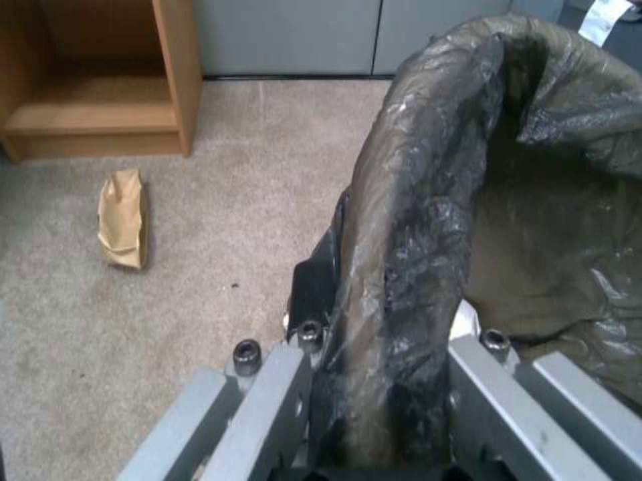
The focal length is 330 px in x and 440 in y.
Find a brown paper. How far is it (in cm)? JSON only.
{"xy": [122, 218], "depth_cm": 67.8}
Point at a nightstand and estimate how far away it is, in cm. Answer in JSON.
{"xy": [99, 121], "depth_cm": 81.3}
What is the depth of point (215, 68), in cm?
108.9
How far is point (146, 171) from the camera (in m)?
0.835
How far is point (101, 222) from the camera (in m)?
0.660
